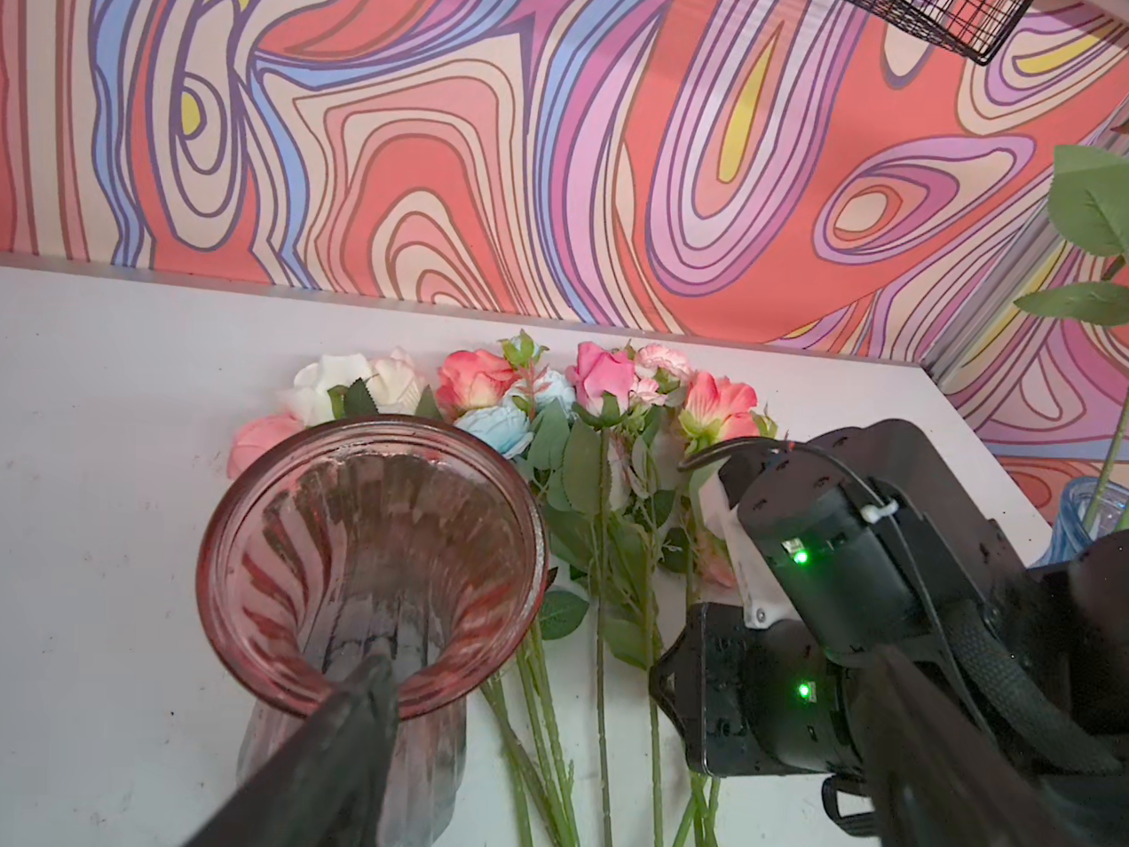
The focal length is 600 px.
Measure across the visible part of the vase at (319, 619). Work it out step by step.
Physical span ≈ 8.1 cm
Edge pixels: (198, 568), (477, 685)
Span in the image = √((477 - 198)² + (685 - 568)²) = 303 px
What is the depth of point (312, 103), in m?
0.497
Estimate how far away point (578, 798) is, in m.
0.340
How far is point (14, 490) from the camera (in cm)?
35.8
